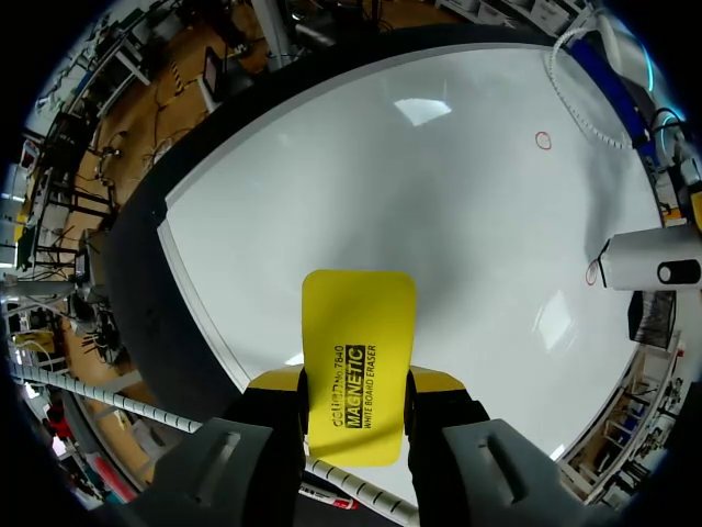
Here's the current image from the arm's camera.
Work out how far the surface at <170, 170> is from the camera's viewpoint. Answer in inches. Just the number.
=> 6.5
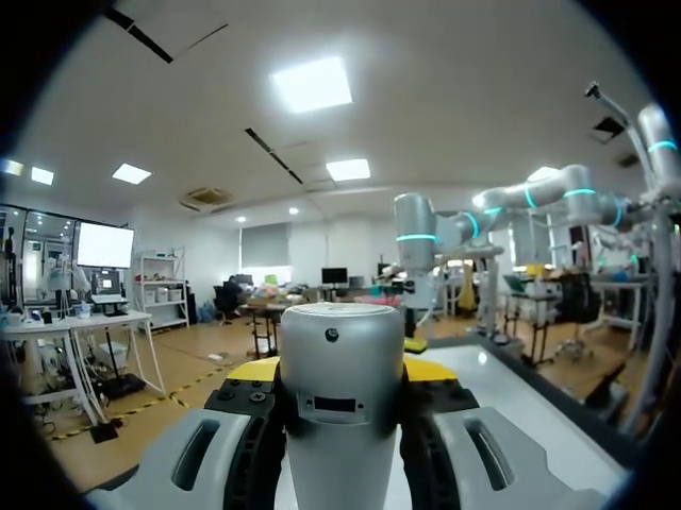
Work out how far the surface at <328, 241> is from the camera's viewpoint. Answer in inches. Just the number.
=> 205.0
